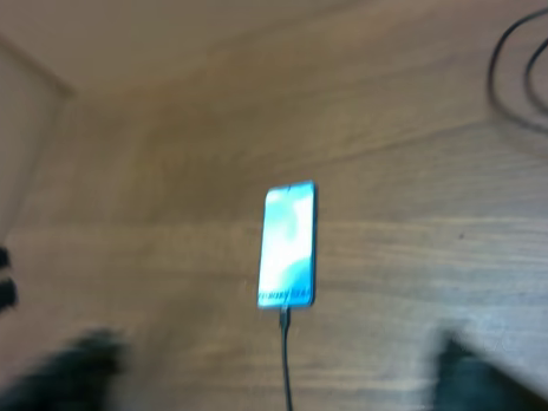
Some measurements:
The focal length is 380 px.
**How much farther forward along the tool axis is the phone than the fingertips?**
Approx. 361 mm.

**I need to line up with the phone. How far sideways?**
I'd say 10 mm to the right.

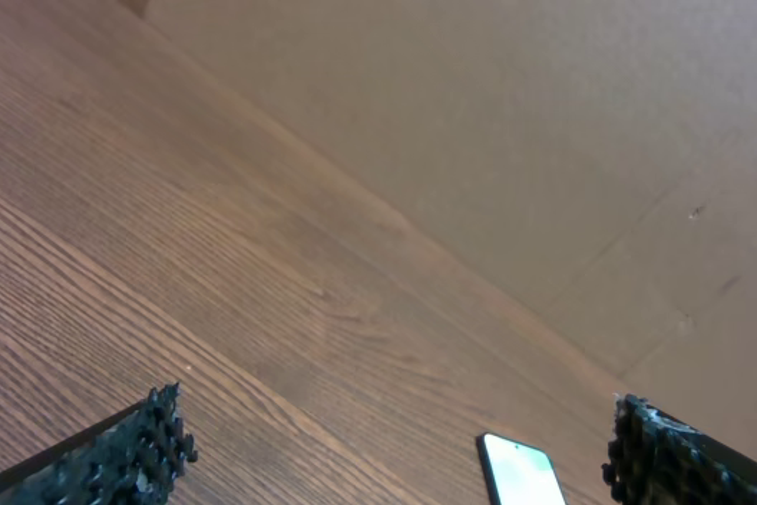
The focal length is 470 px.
**How much farther forward along the tool axis is the phone than the fingertips?**
Approx. 179 mm.

**I need to line up with the phone. How far sideways?**
I'd say 93 mm to the right.

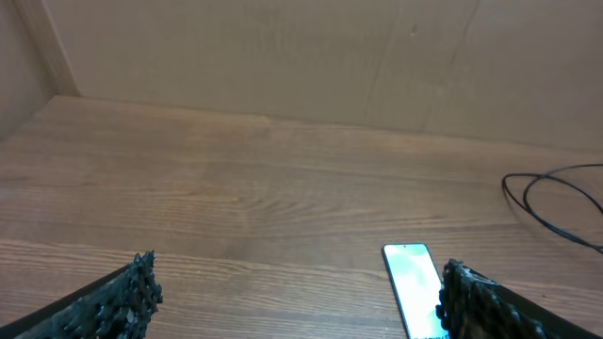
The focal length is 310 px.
**How much farther forward along the tool axis is the phone than the fingertips?**
Approx. 288 mm.

**I need to line up with the phone. How far sideways?**
I'd say 169 mm to the right.

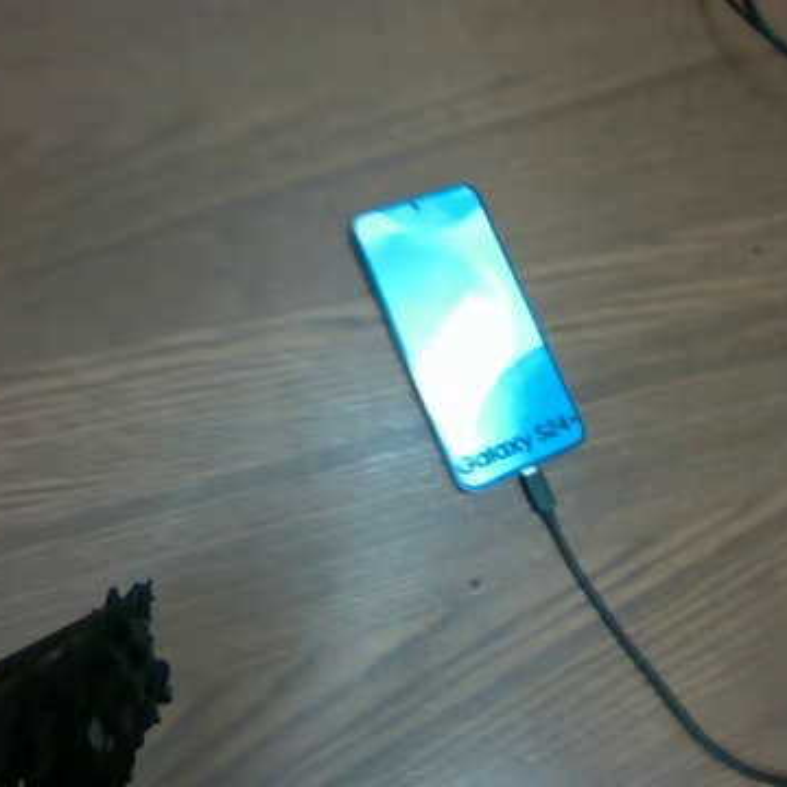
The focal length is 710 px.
**How much farther forward along the tool axis is the phone than the fingertips?**
Approx. 286 mm.

**I need to line up with the phone. How far sideways?**
I'd say 18 mm to the left.

